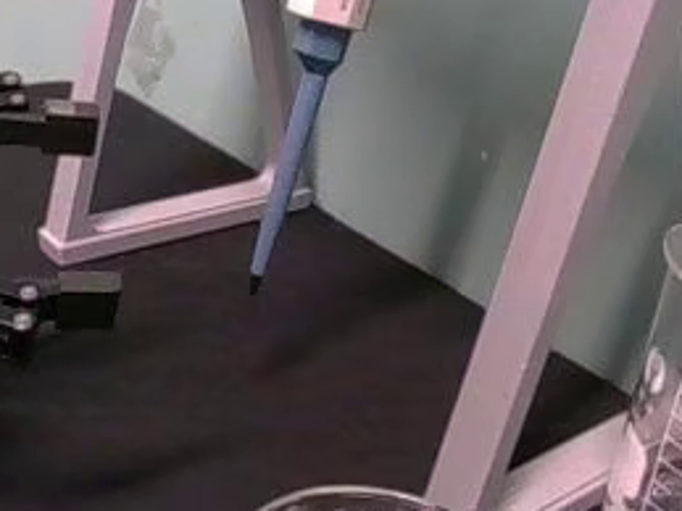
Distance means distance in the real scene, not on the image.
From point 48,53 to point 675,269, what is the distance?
697mm

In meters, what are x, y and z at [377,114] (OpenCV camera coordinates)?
(0.020, -0.076, 0.572)

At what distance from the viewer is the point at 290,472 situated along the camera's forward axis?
39.5 cm

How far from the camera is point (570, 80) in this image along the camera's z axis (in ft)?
1.021

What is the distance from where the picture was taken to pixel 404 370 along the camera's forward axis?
0.472m

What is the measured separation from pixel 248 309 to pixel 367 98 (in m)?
0.145

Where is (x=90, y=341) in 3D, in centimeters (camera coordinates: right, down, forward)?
(-11.3, 3.9, 46.7)

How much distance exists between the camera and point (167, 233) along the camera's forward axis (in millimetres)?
566

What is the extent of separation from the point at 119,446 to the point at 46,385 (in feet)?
0.176

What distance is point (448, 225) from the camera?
1.794 feet

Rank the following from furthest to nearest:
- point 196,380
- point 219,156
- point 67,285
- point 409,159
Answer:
point 219,156 → point 409,159 → point 196,380 → point 67,285

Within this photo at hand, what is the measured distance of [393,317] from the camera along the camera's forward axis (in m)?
0.515

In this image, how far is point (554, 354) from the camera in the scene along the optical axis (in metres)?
0.492

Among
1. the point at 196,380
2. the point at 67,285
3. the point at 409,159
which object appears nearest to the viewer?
the point at 67,285

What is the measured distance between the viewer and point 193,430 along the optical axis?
0.414 metres

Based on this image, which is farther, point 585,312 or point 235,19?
point 235,19

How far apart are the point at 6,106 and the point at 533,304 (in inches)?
7.17

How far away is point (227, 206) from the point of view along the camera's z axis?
1.936ft

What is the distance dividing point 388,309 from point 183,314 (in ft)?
0.338

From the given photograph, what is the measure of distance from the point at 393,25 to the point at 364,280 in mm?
134

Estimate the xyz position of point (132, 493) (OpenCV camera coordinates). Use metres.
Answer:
(-0.076, 0.088, 0.375)

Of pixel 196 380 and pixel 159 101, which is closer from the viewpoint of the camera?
pixel 196 380

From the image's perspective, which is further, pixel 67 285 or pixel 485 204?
pixel 485 204
